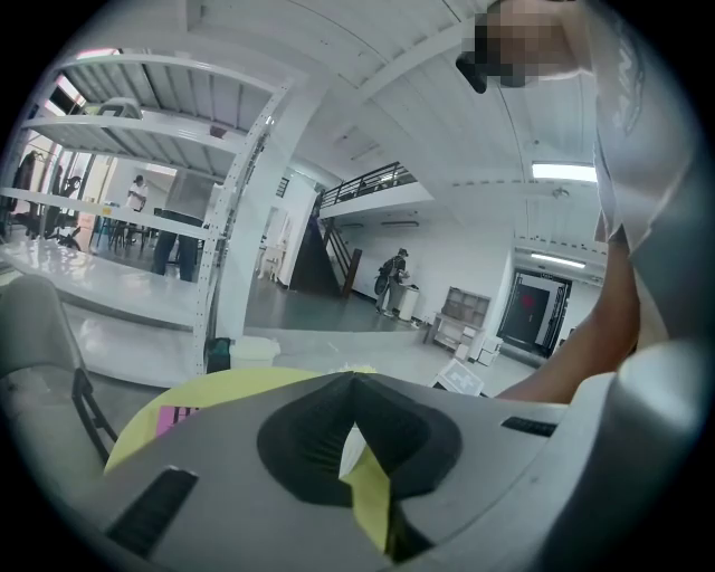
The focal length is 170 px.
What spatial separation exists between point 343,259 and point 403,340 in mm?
2835

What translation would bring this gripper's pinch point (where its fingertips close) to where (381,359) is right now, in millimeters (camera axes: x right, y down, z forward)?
(315, 971, 2087)

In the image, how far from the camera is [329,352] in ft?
6.436

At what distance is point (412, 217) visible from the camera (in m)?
4.210

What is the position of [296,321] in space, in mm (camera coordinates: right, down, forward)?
(-729, 431, 1910)

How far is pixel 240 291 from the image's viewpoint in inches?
44.23

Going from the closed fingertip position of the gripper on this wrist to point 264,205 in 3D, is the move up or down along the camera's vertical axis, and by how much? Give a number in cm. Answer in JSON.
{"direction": "up", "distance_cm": 64.3}

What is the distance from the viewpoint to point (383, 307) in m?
4.139

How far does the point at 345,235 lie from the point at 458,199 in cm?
438.6

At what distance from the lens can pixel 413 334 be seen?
3057mm

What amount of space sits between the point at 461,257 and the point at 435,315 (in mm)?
1404

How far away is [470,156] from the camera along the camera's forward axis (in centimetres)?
163.8

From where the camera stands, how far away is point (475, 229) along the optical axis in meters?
3.138

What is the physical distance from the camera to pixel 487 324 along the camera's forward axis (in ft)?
8.944

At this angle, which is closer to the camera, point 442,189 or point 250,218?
point 250,218

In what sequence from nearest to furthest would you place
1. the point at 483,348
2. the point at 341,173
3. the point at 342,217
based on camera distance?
the point at 483,348 → the point at 342,217 → the point at 341,173

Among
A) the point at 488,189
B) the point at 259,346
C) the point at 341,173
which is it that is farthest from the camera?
the point at 341,173

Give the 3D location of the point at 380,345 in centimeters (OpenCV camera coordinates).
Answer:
(34.7, 94.6, 251.4)

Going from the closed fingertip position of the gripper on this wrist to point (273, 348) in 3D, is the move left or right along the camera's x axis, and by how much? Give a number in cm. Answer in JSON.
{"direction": "left", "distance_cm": 59.1}

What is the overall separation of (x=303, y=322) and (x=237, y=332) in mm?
844

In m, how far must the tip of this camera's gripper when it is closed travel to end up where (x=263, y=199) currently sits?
1.365

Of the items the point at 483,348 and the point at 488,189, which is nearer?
the point at 488,189

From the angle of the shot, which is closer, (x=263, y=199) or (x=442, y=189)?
(x=263, y=199)

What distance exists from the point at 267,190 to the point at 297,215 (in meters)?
2.676

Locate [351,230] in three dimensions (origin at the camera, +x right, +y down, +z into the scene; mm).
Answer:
(-253, -2062, 6194)

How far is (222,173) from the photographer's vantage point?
877 millimetres

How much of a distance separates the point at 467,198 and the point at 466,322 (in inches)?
93.69
